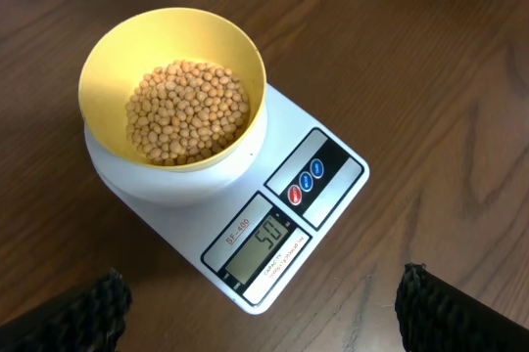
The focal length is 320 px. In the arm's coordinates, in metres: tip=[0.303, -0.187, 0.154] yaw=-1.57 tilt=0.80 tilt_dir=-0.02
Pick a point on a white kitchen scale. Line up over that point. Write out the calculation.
White kitchen scale: pixel (247, 235)
Spot straight below the gripper: (259, 289)
Gap right in the image: about -0.011 m
Gap up in the image: about 0.039 m
Image right, in the arm's axes = (cos(yaw), sin(yaw)) = (cos(-1.57), sin(-1.57)) = (0.001, -1.000)
Image up, in the arm's axes = (-sin(yaw), cos(yaw)) = (1.000, 0.001)
Move = gap right * image right + gap up * image up = -0.011 * (0.001, -1.000) + 0.039 * (1.000, 0.001) = (0.039, 0.011) m
Target = tip + move = (0.303, -0.187) + (0.039, 0.011) = (0.342, -0.176) m
Length of the move = sqrt(0.039^2 + 0.011^2) = 0.041 m
Already lined up (within 0.02 m)? 0.041 >= 0.02, so no
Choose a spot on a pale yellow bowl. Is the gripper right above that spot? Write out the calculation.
Pale yellow bowl: pixel (164, 35)
Spot straight below the gripper: (259, 289)
Gap right in the image: about -0.075 m
Gap up in the image: about 0.176 m
Image right, in the arm's axes = (cos(yaw), sin(yaw)) = (cos(-1.57), sin(-1.57)) = (0.001, -1.000)
Image up, in the arm's axes = (-sin(yaw), cos(yaw)) = (1.000, 0.001)
Move = gap right * image right + gap up * image up = -0.075 * (0.001, -1.000) + 0.176 * (1.000, 0.001) = (0.176, 0.075) m
Target = tip + move = (0.303, -0.187) + (0.176, 0.075) = (0.479, -0.112) m
Length of the move = sqrt(0.176^2 + 0.075^2) = 0.191 m
Lined up (within 0.02 m)? 0.191 >= 0.02, so no
